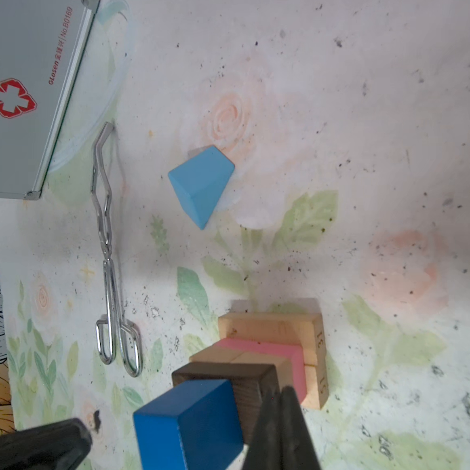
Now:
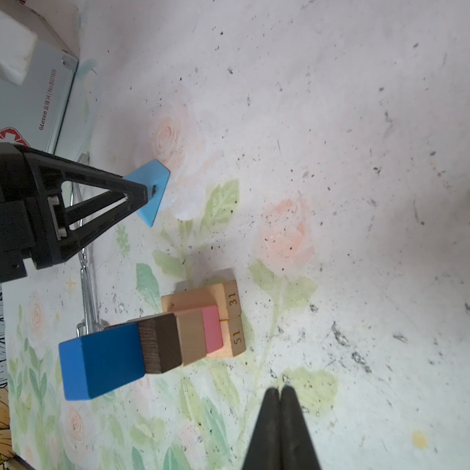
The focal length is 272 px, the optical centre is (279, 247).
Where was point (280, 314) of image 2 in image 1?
[384, 367]
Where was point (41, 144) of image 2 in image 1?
[49, 102]
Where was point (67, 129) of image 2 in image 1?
[83, 87]
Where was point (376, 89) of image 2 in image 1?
out of view
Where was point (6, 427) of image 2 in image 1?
[6, 403]
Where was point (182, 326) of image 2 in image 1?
[276, 384]
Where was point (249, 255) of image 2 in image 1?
[345, 288]
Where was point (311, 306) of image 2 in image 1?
[434, 368]
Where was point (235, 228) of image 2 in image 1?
[327, 251]
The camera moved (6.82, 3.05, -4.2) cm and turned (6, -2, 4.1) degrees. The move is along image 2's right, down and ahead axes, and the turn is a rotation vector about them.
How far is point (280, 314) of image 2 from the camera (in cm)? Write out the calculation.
In image 1: (384, 367)
Lens distortion: small, but non-square pixels can throw off triangulation
Estimated depth: about 18.4 cm
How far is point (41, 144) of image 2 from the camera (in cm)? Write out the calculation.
In image 1: (49, 102)
Lens distortion: small, but non-square pixels can throw off triangulation
Estimated depth: about 36.1 cm
